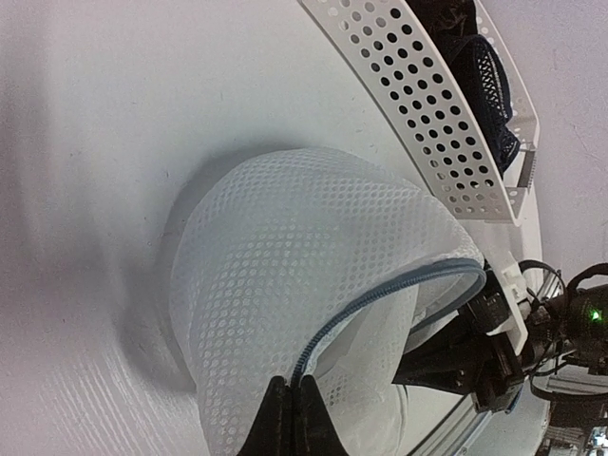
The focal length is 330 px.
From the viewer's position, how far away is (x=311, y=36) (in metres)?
0.242

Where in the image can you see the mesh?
(286, 256)

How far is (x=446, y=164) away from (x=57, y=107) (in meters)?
0.302

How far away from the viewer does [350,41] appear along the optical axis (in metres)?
0.241

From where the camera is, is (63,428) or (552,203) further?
(552,203)

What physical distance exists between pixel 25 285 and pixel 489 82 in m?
0.335

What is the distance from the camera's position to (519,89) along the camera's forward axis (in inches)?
12.92

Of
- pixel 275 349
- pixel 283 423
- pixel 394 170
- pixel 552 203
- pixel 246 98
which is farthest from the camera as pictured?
pixel 552 203

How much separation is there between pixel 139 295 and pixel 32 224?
7.3 cm

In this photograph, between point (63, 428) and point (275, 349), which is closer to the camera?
point (275, 349)

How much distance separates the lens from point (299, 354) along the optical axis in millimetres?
96

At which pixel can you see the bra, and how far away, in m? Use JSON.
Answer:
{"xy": [481, 77], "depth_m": 0.208}

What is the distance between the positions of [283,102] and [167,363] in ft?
0.622

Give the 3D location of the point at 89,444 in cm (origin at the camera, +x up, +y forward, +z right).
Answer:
(-13.1, 13.4, -12.2)

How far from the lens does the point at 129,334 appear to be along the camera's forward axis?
15.8 centimetres

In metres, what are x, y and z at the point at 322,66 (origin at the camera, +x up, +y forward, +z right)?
(0.129, 0.245, 0.022)

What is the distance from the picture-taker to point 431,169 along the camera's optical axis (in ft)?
0.947

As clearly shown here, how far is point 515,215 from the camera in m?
0.263

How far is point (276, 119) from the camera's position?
0.218 meters
